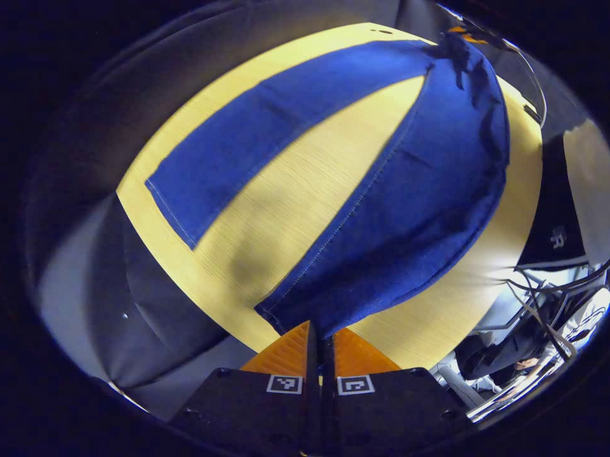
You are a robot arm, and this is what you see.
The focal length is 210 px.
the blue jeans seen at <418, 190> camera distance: 8.4 inches.
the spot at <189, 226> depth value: 10.4 inches.
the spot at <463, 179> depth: 7.9 inches.
